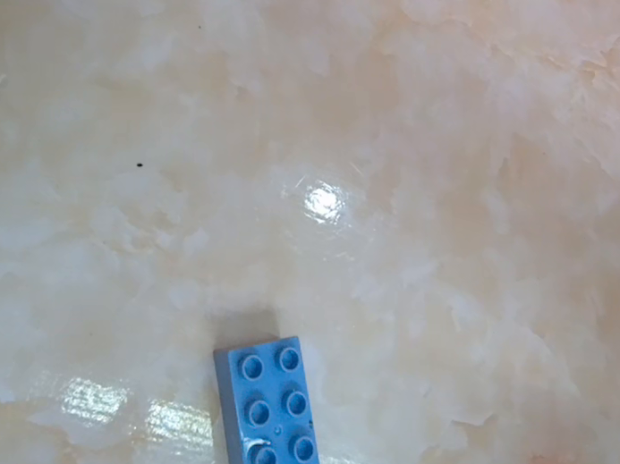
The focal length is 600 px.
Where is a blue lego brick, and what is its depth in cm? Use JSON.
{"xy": [268, 438], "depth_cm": 23.2}
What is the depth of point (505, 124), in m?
0.346
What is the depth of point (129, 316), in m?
0.242
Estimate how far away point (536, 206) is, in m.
0.341
